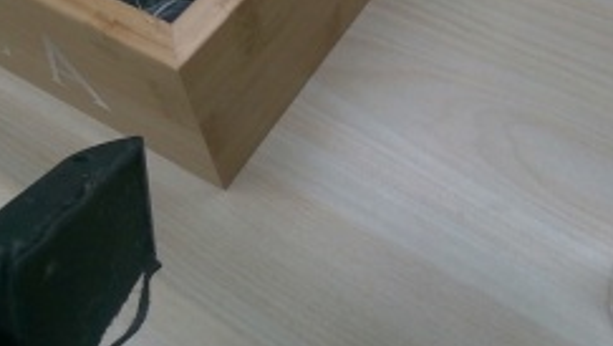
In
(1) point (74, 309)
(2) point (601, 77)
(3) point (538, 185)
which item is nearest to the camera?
(1) point (74, 309)

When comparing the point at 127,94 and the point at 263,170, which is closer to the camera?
the point at 127,94

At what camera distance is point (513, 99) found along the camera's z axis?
227 mm

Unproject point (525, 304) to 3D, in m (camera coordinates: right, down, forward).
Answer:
(0.075, 0.045, 0.187)

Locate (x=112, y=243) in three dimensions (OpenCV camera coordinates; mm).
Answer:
(-27, 10, 80)

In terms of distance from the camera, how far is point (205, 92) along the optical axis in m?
0.166

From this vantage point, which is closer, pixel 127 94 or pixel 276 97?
pixel 127 94

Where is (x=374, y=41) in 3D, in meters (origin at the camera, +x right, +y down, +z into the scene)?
(0.031, -0.060, 0.246)

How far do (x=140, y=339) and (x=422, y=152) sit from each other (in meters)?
0.122

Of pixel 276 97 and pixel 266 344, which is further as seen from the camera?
pixel 276 97

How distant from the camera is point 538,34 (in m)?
0.244

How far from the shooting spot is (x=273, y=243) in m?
0.202

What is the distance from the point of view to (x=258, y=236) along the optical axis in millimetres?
204

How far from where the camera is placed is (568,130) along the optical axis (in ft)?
0.719

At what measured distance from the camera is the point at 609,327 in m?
0.182

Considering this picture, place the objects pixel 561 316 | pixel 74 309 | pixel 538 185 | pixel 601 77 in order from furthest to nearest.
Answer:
pixel 601 77 > pixel 538 185 > pixel 561 316 > pixel 74 309

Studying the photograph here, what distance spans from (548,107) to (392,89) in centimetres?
6.7

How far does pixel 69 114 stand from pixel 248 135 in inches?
3.22

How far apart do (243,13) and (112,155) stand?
94 mm

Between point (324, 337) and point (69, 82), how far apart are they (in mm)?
133

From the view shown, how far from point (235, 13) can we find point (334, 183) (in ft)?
0.261

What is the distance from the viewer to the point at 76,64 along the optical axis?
0.625 feet

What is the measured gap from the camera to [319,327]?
0.188 m
